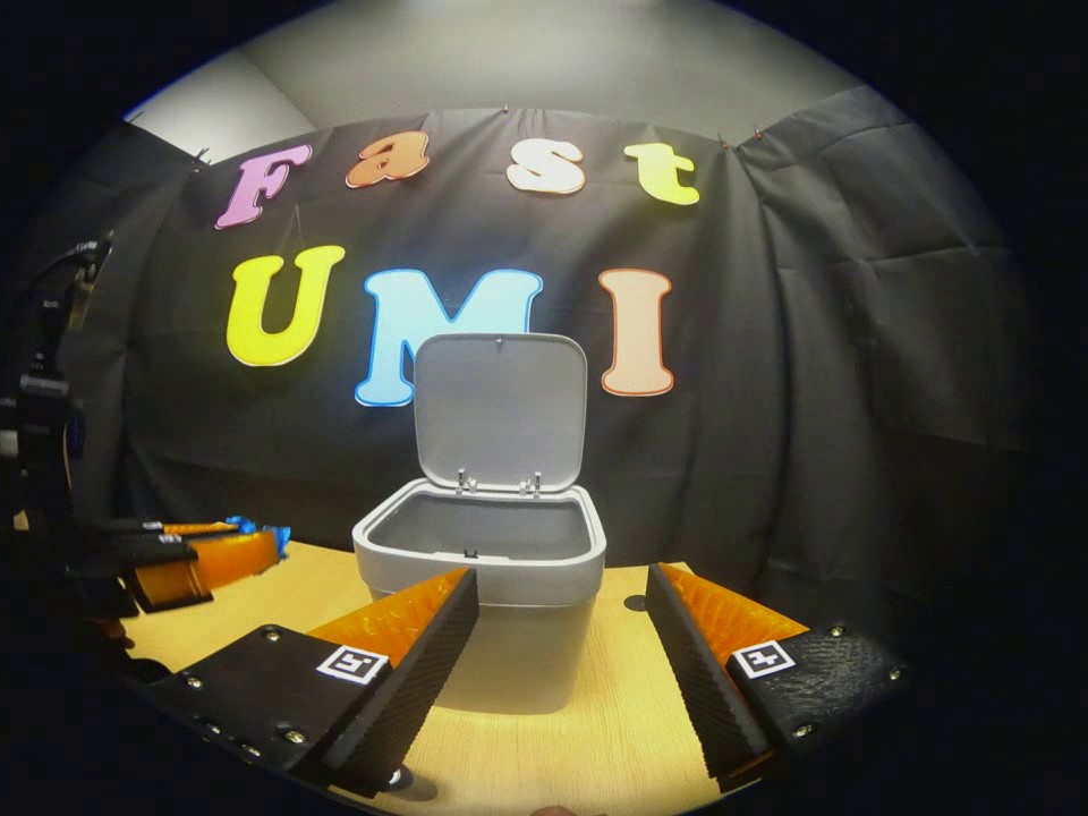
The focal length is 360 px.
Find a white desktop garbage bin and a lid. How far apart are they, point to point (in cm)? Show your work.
White desktop garbage bin: at (494, 517), depth ≈ 39.5 cm
Lid: at (499, 404), depth ≈ 38.1 cm
Offset in the image plane ≈ 14.7 cm
Depth offset = 39.5 − 38.1 = 1.4 cm
Straight-line distance = √(offset in the image plane² + depth offset²) = √(14.7² + 1.4²) = 14.8 cm
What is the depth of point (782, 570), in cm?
66.3
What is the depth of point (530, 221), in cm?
63.5
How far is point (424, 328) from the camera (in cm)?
59.3
